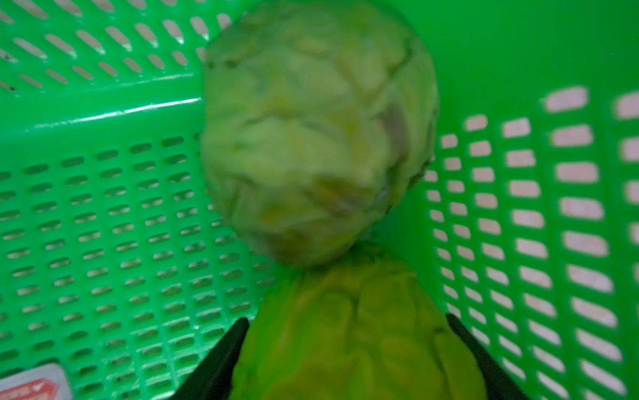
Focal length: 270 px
Question: Tell me the distance from the viewpoint to the spot at pixel column 141, row 22. I need it in cm. Use a full sentence.
Answer: The range from the camera to the spot at pixel column 141, row 22 is 8.5 cm.

Question: From where this photo was taken, how far away is the spot at pixel column 163, row 76, in cm? Use a full sentence.
Answer: The photo places the spot at pixel column 163, row 76 at a depth of 10.2 cm.

Question: What's the distance to the spot at pixel column 130, row 289 from the camera position, in cm? Use a full sentence.
Answer: The distance between the lens and the spot at pixel column 130, row 289 is 11.0 cm.

Question: The green basket at column 77, row 204 — depth, in cm? Use a full sentence.
Answer: The distance from the camera to the green basket at column 77, row 204 is 10.5 cm.

Question: Which is closer: the spot at pixel column 254, row 288, the spot at pixel column 130, row 30? Use a full sentence.
Answer: Weighing the spot at pixel column 254, row 288 against the spot at pixel column 130, row 30 for camera distance, the nearer is the spot at pixel column 130, row 30.

Question: whats closer to the camera the spot at pixel column 470, row 280 or the spot at pixel column 44, row 27
Use a full sentence.
Answer: Comparing the spot at pixel column 470, row 280 and the spot at pixel column 44, row 27, the smaller distance from the camera belongs to the spot at pixel column 44, row 27.

